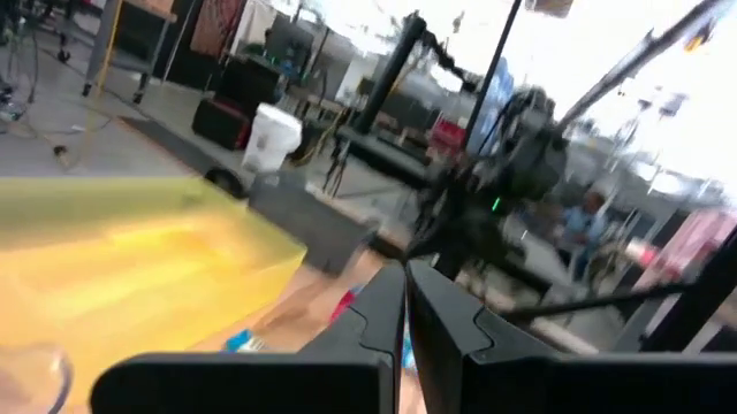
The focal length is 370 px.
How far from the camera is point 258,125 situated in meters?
3.675

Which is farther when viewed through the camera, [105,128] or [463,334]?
[105,128]

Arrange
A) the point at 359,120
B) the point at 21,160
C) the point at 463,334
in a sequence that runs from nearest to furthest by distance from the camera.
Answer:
the point at 463,334
the point at 359,120
the point at 21,160

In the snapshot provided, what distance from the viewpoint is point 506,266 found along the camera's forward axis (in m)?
0.991

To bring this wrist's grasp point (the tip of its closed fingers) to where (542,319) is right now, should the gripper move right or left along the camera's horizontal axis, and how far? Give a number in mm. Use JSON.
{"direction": "right", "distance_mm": 293}

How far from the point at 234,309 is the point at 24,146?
2745mm

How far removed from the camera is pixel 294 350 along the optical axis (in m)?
0.370

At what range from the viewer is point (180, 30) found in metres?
4.492

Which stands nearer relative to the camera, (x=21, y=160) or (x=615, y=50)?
(x=21, y=160)

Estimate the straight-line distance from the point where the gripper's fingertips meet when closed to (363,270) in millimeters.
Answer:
523

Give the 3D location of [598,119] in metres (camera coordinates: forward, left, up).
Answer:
(3.951, -2.418, 0.977)

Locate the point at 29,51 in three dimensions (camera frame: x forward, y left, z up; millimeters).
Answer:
(3327, 3081, 1434)

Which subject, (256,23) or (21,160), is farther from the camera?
(256,23)

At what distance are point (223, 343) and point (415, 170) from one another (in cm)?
82.7

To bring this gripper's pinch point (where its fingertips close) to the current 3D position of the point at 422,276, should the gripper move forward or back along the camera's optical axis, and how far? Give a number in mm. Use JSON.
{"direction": "back", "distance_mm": 17}

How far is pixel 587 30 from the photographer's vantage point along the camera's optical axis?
3.256 meters

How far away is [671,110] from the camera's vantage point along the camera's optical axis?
3.752 meters

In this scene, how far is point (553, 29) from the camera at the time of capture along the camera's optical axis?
3327mm

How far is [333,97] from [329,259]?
4.342m

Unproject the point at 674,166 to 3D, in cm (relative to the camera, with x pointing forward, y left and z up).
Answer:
(382.0, -313.2, 45.8)

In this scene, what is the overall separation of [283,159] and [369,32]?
1909 mm

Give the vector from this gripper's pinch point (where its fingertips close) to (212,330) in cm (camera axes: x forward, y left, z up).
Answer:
(22.4, 15.3, -8.9)

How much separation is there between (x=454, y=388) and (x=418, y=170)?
1.045m

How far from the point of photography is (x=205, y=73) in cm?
489.3

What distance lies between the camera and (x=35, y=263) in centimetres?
31.5

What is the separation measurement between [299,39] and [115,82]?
7.168 ft

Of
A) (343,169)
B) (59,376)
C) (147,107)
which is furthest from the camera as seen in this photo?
(147,107)
